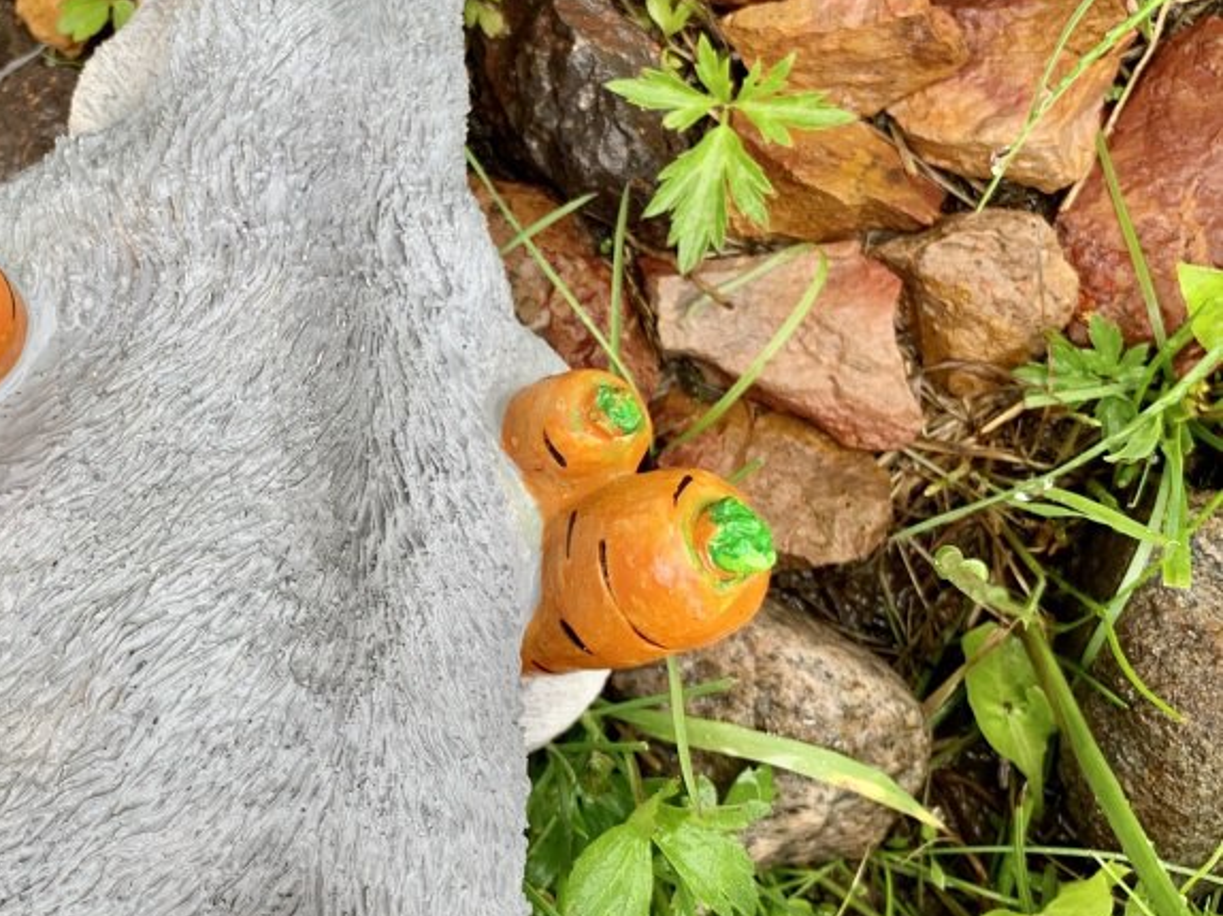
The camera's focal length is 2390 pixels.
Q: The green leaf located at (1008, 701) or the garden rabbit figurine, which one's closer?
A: The garden rabbit figurine.
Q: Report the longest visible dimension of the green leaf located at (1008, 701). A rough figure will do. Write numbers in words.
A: Thirty-eight millimetres.
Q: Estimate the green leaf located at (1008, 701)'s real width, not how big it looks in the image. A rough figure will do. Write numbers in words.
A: Sixteen millimetres.
